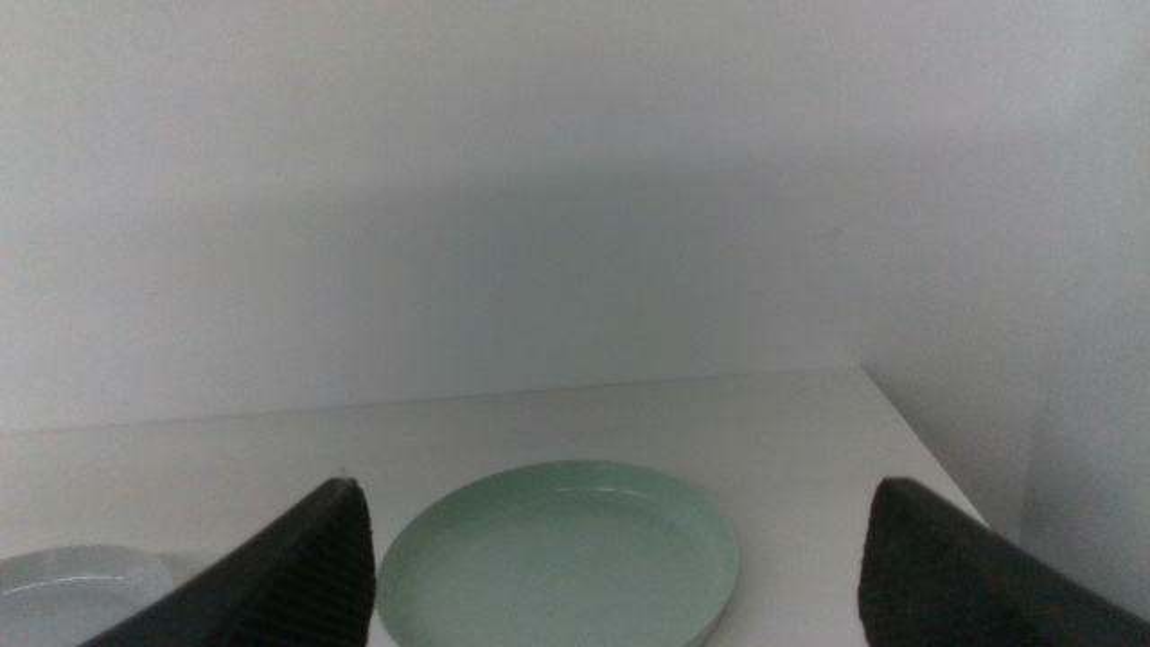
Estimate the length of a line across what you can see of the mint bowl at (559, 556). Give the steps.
Physical size ≈ 19.2 cm
Edges: (387, 553), (737, 553)
Size in the image = 737 − 387 = 350 px
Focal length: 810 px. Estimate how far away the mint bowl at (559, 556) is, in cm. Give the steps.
Depth = focal length × physical size / size in the image = 810 × 19.2 / 350 = 44.4 cm
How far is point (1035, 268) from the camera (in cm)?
63.8
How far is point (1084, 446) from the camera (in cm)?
60.6
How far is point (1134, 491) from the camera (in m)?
0.555
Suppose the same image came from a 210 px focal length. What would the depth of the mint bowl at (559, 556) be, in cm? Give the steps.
Depth = focal length × physical size / size in the image = 210 × 19.2 / 350 = 11.5 cm
